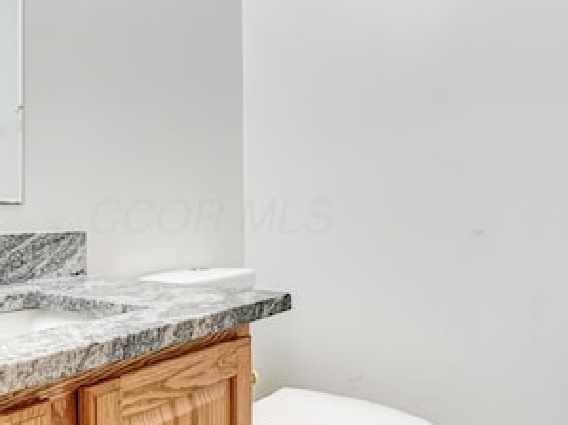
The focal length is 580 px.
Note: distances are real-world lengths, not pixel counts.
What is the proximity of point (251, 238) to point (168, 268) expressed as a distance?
0.40m

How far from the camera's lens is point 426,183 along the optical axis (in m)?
1.69

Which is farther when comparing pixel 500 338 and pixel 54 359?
pixel 500 338

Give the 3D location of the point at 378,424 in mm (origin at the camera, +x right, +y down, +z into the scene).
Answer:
(212, 490, 1388)

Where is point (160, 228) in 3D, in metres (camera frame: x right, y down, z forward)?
(-0.35, 0.05, 1.62)

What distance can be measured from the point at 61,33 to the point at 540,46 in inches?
46.8

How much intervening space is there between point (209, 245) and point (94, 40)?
0.71 metres

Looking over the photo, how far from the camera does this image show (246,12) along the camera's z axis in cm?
199

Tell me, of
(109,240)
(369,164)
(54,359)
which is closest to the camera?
(54,359)

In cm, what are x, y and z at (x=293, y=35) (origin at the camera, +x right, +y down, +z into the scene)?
(2, -57, 189)

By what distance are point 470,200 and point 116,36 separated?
1033mm

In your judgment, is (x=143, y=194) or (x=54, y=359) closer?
(x=54, y=359)

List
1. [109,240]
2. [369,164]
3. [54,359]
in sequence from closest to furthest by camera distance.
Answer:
[54,359] < [109,240] < [369,164]

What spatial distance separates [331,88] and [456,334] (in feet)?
2.63

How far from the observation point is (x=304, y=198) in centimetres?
187

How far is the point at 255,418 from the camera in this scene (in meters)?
1.38

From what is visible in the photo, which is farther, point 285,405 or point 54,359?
point 285,405

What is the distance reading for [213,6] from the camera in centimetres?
186

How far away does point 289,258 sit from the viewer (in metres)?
1.90

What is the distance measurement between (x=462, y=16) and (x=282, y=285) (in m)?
0.95

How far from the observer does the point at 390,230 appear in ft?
5.70

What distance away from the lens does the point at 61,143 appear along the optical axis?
4.37ft

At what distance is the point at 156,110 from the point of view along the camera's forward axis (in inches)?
63.7
